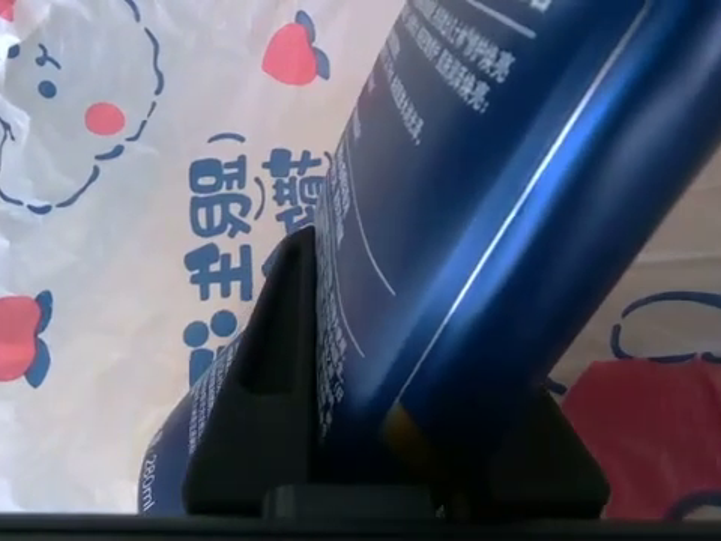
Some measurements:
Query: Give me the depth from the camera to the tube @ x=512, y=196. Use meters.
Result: 0.052 m, roughly.
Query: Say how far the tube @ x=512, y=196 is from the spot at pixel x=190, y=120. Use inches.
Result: ~5.8 in
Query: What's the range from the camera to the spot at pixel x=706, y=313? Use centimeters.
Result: Roughly 10.4 cm.
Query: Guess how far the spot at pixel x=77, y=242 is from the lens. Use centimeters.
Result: Looks like 14.6 cm.
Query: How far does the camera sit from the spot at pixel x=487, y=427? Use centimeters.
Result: I'd say 6.5 cm.
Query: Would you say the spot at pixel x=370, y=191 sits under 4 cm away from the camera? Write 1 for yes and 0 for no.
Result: 0
